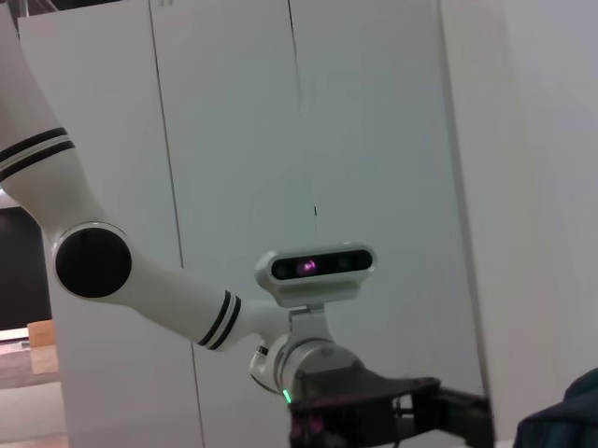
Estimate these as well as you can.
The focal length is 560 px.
### In this picture, how far from the camera is the surface at (105,194)? Use m. Number only.
1.24

### Estimate the distance from the camera to the surface at (263,252). Use m. Number only.
1.22

### From where the camera stands, is the surface at (231,26) or the surface at (7,361) closer?
surface at (231,26)

